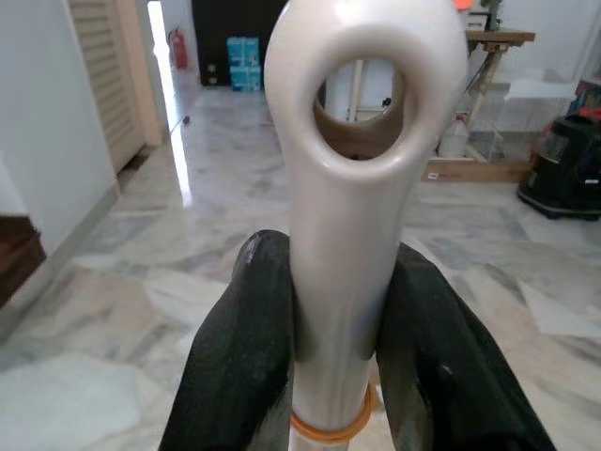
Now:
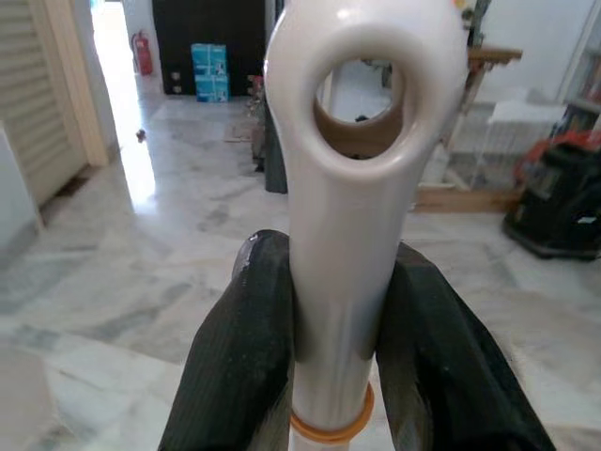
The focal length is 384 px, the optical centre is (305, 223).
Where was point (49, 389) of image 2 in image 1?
[149, 302]
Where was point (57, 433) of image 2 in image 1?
[163, 328]
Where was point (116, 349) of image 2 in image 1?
[195, 278]
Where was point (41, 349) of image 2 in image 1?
[138, 277]
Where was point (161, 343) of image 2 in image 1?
[230, 274]
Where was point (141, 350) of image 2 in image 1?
[215, 279]
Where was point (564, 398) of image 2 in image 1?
[562, 316]
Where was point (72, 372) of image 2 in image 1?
[165, 292]
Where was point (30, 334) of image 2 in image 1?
[127, 267]
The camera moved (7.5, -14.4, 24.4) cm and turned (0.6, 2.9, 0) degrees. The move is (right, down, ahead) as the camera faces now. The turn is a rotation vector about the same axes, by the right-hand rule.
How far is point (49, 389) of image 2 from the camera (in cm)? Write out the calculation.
In image 1: (149, 302)
Lens distortion: small
Corrected for the turn = (149, 302) rotated by (-0.6, -2.9, 0) degrees = (125, 308)
Shift in y = 308 - 389 = -81 px
Pixels from centre = 308 - 223 = 85 px
Depth = (focal length * move down - pixels from centre * move ahead) / shift = (384 * (-14.4) - 85 * 24.4) / (-81) = (-5529.6 - 2074) / (-81) = -7603.6 / (-81) = 93.9 cm
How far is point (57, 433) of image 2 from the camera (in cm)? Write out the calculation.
In image 1: (163, 328)
Lens distortion: small
Corrected for the turn = (163, 328) rotated by (-0.6, -2.9, 0) degrees = (140, 335)
Shift in y = 335 - 433 = -98 px
Pixels from centre = 335 - 223 = 112 px
Depth = (focal length * move down - pixels from centre * move ahead) / shift = (384 * (-14.4) - 112 * 24.4) / (-98) = (-5529.6 - 2732.8) / (-98) = -8262.4 / (-98) = 84.3 cm
